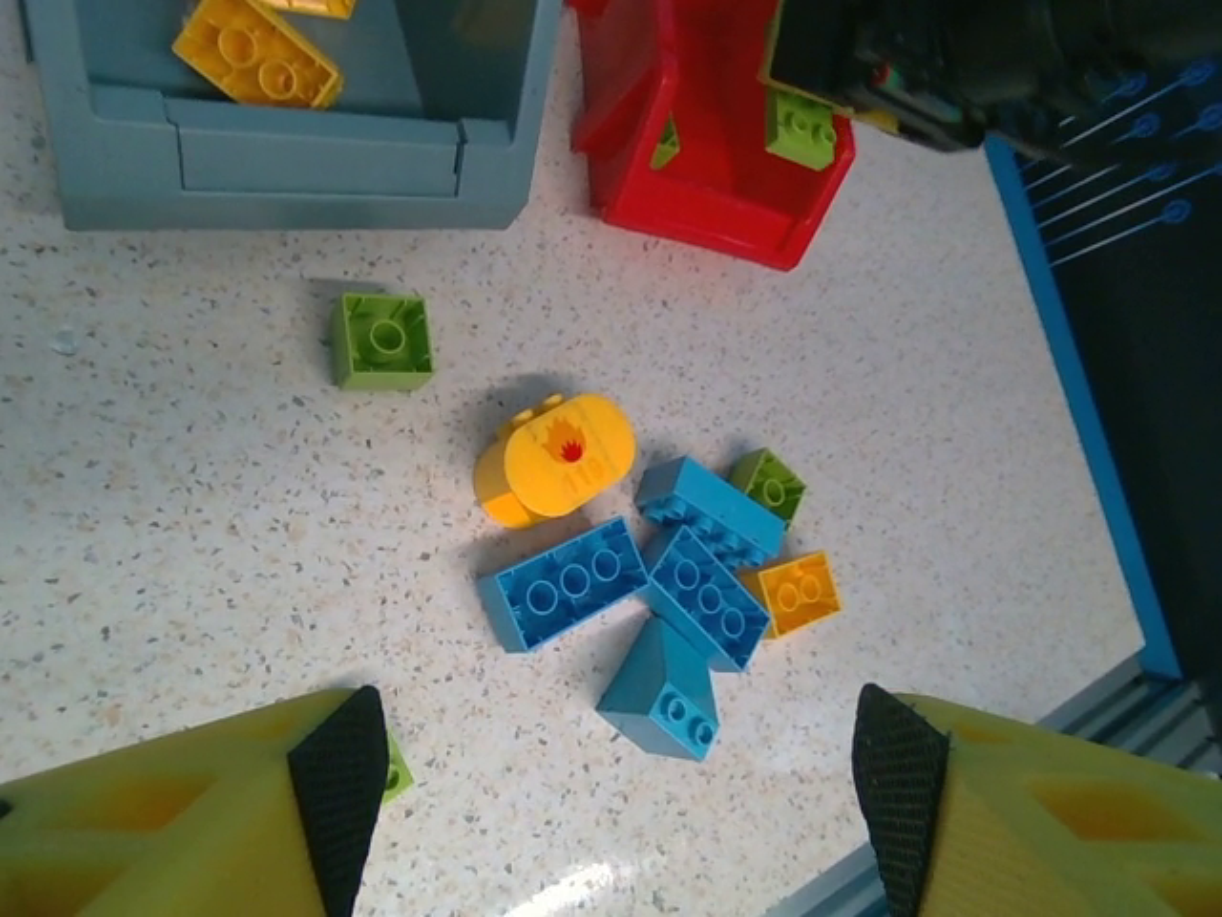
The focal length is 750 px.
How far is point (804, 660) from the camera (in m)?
0.38
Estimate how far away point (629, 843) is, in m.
0.30
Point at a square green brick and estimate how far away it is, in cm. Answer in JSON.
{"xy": [384, 339], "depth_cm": 28.2}
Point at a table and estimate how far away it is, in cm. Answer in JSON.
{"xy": [191, 574], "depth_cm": 24.3}
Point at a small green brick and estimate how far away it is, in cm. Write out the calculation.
Pixel: (770, 484)
Edges: (740, 458), (799, 503)
Apparent span = √((799 - 740)² + (503 - 458)²) = 74 px
Real span ≈ 3.8 cm
Distance = focal length · real span / apparent span = 750 · 3.8 / 74 = 38.5 cm
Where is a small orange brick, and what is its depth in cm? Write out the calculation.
Pixel: (799, 593)
Edges: (782, 562), (799, 627)
Apparent span = √((799 - 782)² + (627 - 562)²) = 67 px
Real span ≈ 3.2 cm
Distance = focal length · real span / apparent span = 750 · 3.2 / 67 = 35.8 cm
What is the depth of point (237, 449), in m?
0.26
